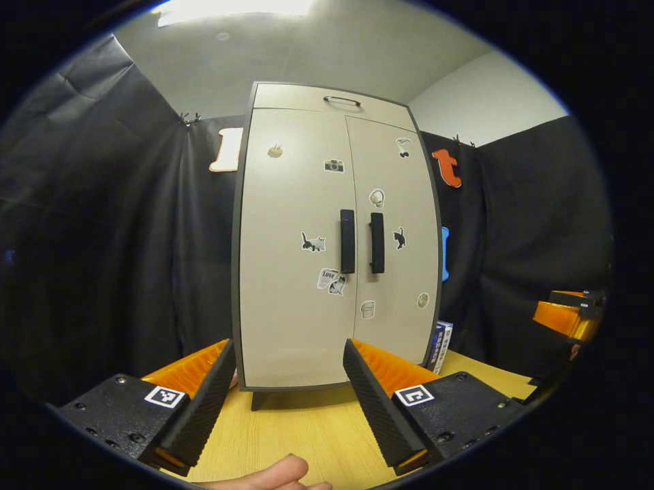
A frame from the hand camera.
**How far from the camera would you say the point at <288, 102> is? Answer in inches.**
17.6

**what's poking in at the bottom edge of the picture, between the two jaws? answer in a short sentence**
it's part of a person's hand.

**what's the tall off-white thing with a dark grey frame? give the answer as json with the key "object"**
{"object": "cabinet"}

**Where along the depth axis is the shoe cabinet @ <329, 251>, counting from the camera? Answer in inches.**
16.9

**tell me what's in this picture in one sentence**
a two-door off-white cabinet covered in small stickers stands on a yellow wood-look surface with black sheeting around it, with black and orange gripper jaws and someone's fingers in the foreground.

